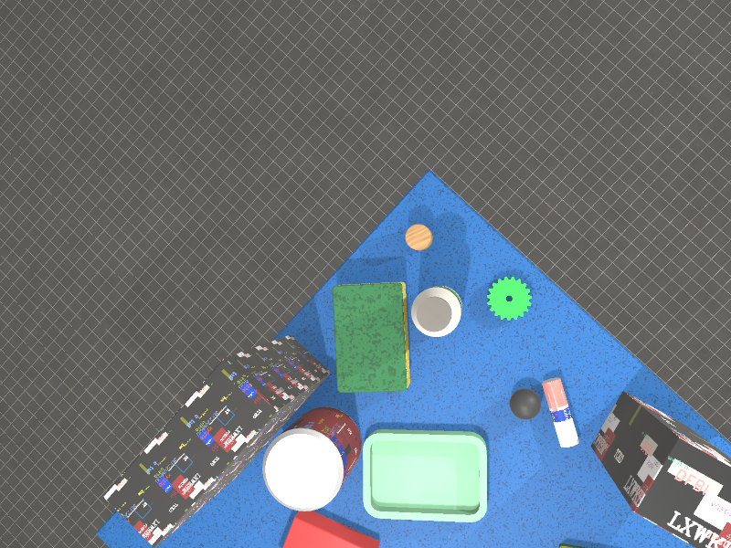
the sponge at (371, 337) depth value (cm): 70.6
the gear at (515, 302) distance from lens (cm): 71.1
the spot at (386, 286) distance from viewpoint (cm): 70.3
closer: the ball at (524, 404) or the spot at (156, 509): spot at (156, 509)
camera-to-bottle at (437, 310) distance (cm): 62.7
camera-to-spot at (728, 152) distance (cm): 149.7
the ball at (524, 404) distance from the spot at (156, 509) (cm): 34.4
larger camera distance the spot at (184, 47) or the spot at (311, 478): spot at (184, 47)
